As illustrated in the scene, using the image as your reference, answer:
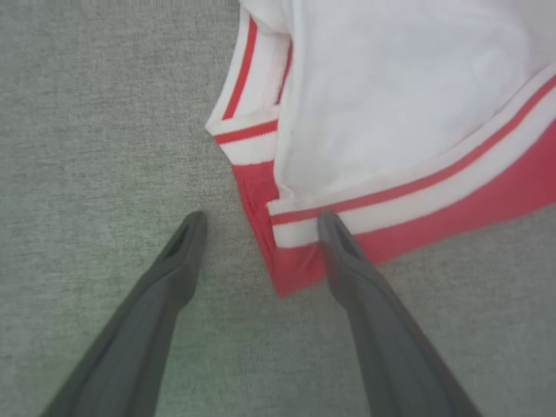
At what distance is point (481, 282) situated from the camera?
0.108 m

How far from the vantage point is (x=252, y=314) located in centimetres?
10.3

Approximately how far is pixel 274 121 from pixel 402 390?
88 millimetres

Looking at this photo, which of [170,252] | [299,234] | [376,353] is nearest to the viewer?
[376,353]

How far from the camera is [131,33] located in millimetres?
112

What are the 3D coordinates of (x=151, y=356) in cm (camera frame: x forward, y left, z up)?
(6.3, 2.8, -3.3)

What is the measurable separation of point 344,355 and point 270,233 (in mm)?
52

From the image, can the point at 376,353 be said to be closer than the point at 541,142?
Yes

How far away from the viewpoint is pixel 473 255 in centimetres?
10.9

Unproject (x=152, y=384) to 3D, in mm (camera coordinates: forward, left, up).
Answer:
(64, 29, -40)

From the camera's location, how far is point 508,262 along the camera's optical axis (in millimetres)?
109

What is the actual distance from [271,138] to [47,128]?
88mm

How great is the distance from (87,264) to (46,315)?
2.4 cm

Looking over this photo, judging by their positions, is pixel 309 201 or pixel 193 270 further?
pixel 309 201

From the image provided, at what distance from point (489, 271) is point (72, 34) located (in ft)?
0.636

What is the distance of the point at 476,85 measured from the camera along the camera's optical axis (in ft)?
0.345

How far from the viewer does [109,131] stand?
0.349 ft

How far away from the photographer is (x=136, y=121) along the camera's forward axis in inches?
4.22

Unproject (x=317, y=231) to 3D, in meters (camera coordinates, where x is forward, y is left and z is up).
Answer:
(0.105, -0.015, -0.009)

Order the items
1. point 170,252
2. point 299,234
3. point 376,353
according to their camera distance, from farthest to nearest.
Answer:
1. point 299,234
2. point 170,252
3. point 376,353

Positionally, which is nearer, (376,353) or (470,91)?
(376,353)

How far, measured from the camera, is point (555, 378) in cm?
10.9

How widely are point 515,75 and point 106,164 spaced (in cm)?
16.3
